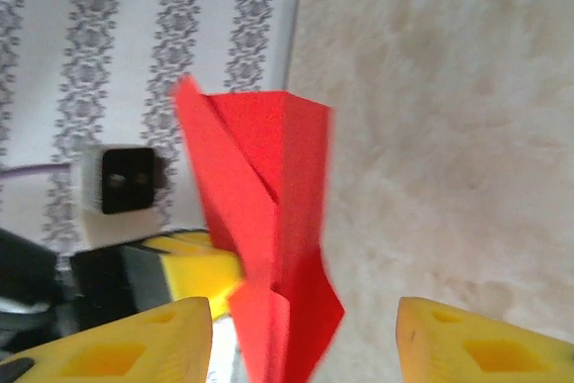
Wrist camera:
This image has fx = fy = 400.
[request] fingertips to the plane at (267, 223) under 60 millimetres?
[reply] No.
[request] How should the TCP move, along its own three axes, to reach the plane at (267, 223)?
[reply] 17 millimetres to the left, 38 millimetres down and 95 millimetres forward.
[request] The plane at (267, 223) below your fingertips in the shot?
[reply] No.
